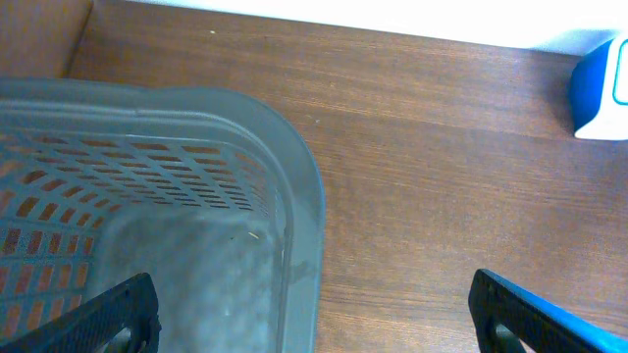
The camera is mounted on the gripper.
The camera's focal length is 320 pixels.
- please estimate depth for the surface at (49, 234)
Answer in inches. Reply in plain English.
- In this image, the depth of the surface at (49, 234) is roughly 13.1 in.
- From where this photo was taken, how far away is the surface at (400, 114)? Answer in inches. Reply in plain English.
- The surface at (400, 114) lies at roughly 19.0 in from the camera.
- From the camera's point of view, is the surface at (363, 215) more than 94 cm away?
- no
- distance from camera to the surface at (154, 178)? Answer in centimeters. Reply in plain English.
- The z-distance from the camera to the surface at (154, 178) is 30.1 cm.
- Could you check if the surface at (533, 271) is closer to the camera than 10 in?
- no
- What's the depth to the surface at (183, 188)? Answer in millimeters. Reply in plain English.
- The distance between the lens and the surface at (183, 188) is 331 mm.
